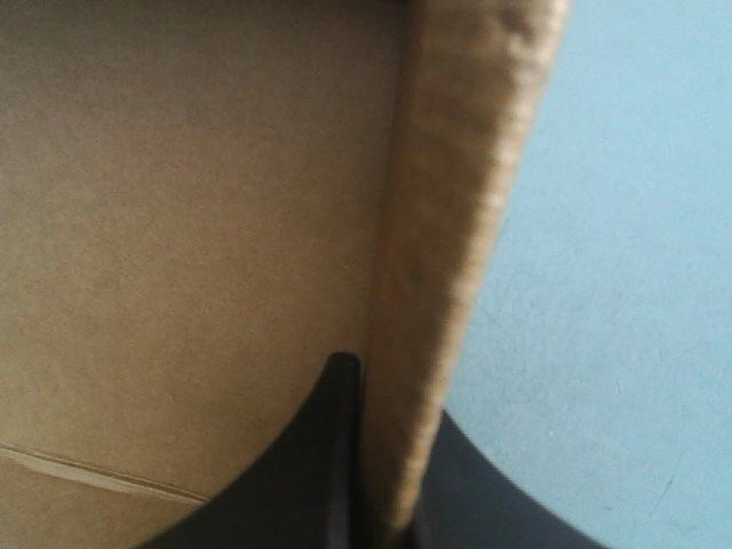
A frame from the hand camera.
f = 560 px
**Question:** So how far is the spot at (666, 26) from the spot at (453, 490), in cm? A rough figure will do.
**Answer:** Measured in 3D, the distance from the spot at (666, 26) to the spot at (453, 490) is 41 centimeters.

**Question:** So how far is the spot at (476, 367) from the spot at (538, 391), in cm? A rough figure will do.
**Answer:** Measured in 3D, the distance from the spot at (476, 367) to the spot at (538, 391) is 4 centimeters.

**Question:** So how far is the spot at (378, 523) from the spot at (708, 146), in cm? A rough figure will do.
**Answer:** Measured in 3D, the distance from the spot at (378, 523) to the spot at (708, 146) is 37 centimeters.

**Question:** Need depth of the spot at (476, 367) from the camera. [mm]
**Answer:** Relative to the camera, the spot at (476, 367) sits at a depth of 330 millimeters.

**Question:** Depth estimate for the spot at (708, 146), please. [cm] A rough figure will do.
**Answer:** Looking through the camera, the spot at (708, 146) is about 36 centimeters away.

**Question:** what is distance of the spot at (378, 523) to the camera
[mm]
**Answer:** The camera sees the spot at (378, 523) at a depth of 83 millimeters.

